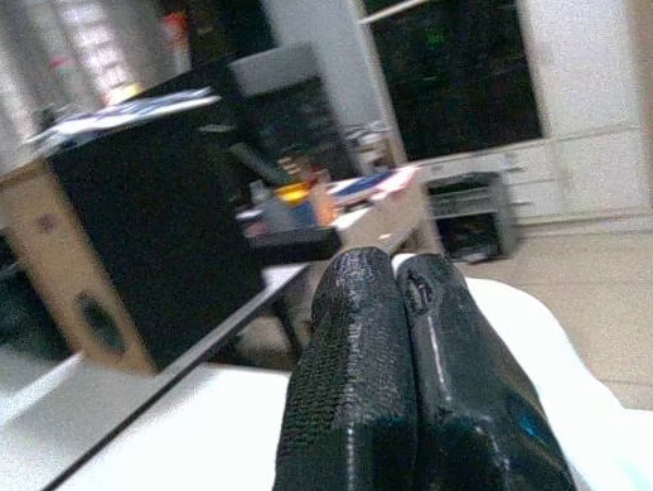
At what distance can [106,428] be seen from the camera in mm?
706

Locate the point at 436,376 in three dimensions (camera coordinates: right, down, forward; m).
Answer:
(0.013, 0.016, 0.062)

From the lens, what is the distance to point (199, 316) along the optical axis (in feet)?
2.80

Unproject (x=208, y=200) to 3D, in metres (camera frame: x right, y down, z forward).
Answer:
(-0.201, -0.078, 0.882)

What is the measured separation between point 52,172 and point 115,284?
17.8 cm

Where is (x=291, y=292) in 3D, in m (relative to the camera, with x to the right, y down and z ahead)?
(-0.071, 0.096, 1.064)

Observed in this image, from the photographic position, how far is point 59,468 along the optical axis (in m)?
0.65

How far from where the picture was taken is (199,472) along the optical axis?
1.820ft

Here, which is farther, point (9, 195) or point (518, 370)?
point (9, 195)

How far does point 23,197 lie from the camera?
2.574 ft

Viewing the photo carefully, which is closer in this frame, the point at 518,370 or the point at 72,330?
the point at 518,370

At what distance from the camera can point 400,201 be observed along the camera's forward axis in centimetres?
130.9

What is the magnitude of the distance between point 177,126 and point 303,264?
0.35 m

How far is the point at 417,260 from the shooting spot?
84 mm

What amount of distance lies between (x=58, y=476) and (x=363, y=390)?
0.72 m

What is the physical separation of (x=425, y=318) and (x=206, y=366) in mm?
753

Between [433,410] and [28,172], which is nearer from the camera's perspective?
[433,410]

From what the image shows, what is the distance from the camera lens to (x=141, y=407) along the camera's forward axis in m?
0.73

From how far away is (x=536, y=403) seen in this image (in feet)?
0.21

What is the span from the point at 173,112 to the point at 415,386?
0.83 m

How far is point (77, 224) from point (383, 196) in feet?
2.36

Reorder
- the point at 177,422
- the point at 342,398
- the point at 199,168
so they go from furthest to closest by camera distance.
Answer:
the point at 199,168 > the point at 177,422 > the point at 342,398

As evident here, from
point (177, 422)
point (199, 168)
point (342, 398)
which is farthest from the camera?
point (199, 168)
